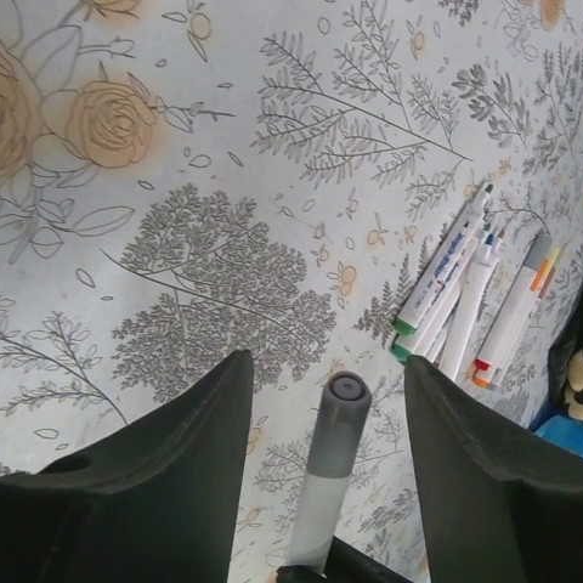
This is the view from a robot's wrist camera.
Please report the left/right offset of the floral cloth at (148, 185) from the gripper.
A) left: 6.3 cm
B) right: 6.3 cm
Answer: A) left: 6.3 cm
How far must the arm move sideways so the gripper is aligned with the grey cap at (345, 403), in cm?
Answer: Right: 0.4 cm
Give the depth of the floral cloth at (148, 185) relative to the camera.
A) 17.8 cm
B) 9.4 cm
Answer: A) 17.8 cm
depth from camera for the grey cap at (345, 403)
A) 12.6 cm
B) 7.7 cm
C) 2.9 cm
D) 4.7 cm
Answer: A) 12.6 cm
